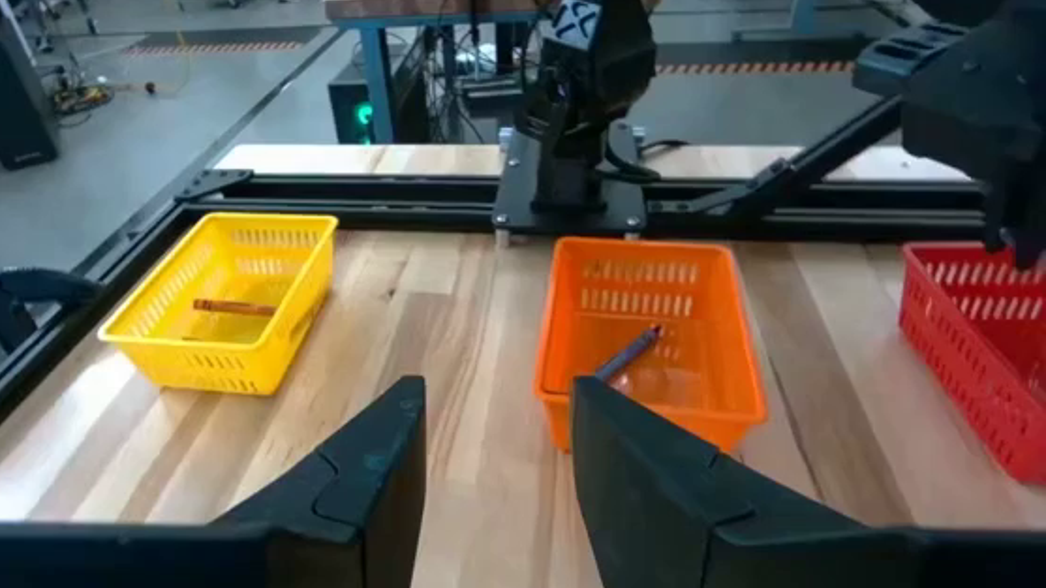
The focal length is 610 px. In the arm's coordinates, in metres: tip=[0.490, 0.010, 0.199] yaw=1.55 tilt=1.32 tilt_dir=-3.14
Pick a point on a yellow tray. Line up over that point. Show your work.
Yellow tray: at (250, 258)
Going straight down, the gripper lands: below the image
Offset right in the image ≈ -0.189 m
Offset up in the image ≈ 0.352 m
Image right, in the arm's axes = (cos(yaw), sin(yaw)) = (cos(1.55), sin(1.55)) = (0.021, 1.000)
Image up, in the arm's axes = (-sin(yaw), cos(yaw)) = (-1.000, 0.021)
Move = offset right × image right + offset up × image up = -0.189 × (0.021, 1.000) + 0.352 × (-1.000, 0.021) = (-0.356, -0.182) m
Goal = tip + move = (0.490, 0.010) + (-0.356, -0.182) = (0.134, -0.172) m
Distance to move = √((-0.356)² + (-0.182)²) = 0.400 m
Lined up before moving (within 0.02 m)? 0.400 ≥ 0.02, so no
